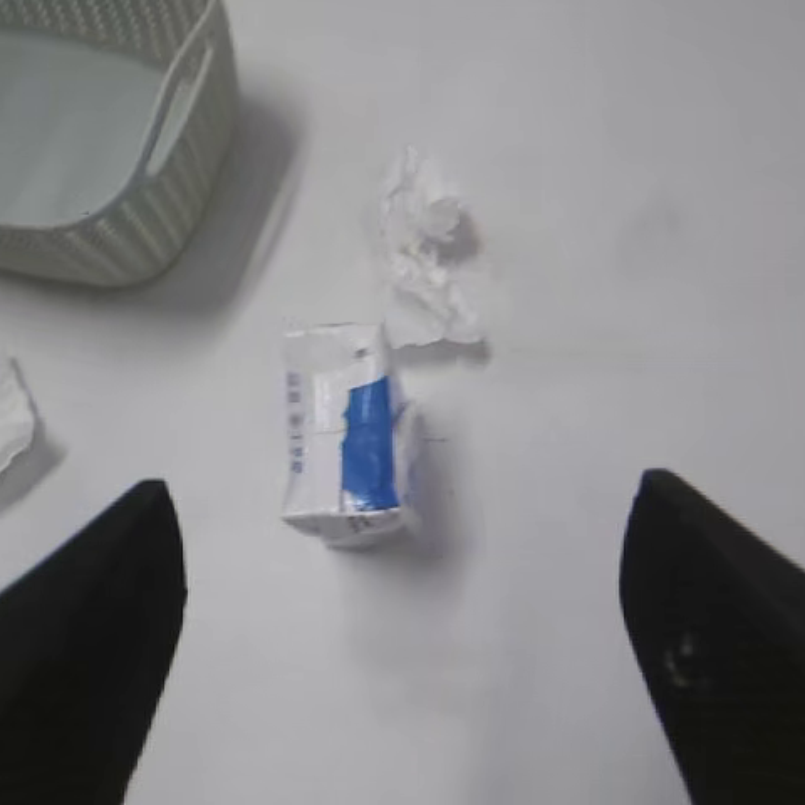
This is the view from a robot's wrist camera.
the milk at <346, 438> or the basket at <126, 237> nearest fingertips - The milk.
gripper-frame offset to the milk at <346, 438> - Left by 1.6 cm, down by 4.8 cm and forward by 11.9 cm.
